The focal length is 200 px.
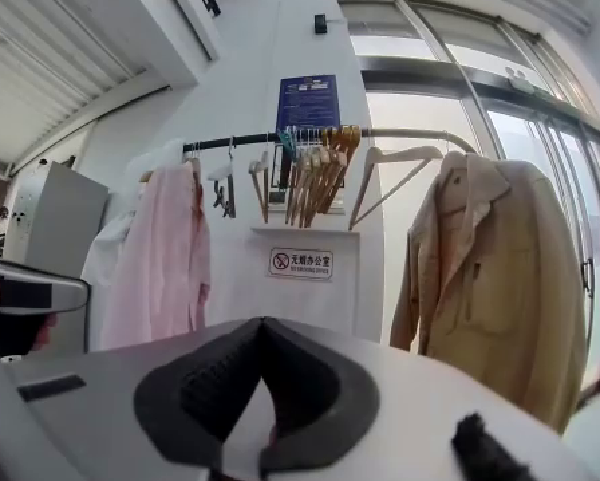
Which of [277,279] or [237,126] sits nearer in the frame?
[277,279]

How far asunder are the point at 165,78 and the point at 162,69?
0.09m

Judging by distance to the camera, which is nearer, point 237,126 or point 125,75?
point 237,126

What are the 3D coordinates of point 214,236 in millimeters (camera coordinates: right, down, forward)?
(-370, -13, 832)

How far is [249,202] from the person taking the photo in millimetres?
834

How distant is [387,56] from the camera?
52.36 inches

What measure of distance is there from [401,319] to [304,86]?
1146 millimetres

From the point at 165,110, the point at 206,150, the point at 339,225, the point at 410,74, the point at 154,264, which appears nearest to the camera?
the point at 154,264

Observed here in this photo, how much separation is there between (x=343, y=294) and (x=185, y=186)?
0.64m

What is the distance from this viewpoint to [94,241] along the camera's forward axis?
1.334ft

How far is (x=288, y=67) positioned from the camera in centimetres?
97.7

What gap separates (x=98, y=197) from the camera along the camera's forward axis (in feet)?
2.86

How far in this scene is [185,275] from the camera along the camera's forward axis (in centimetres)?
40.9

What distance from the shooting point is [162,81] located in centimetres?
106.0

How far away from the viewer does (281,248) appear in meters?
0.81

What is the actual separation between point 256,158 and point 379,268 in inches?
26.96

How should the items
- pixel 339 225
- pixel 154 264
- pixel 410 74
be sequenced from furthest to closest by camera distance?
pixel 410 74 > pixel 339 225 > pixel 154 264

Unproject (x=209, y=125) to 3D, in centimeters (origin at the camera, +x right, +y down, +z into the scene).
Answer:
(-50.0, -66.0, 96.4)

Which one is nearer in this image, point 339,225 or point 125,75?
point 339,225

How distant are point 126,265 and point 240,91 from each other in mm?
1194

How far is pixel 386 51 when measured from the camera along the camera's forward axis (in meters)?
1.46

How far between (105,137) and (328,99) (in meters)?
1.85

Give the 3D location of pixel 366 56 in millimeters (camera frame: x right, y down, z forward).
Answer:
(649, -1542, 1348)
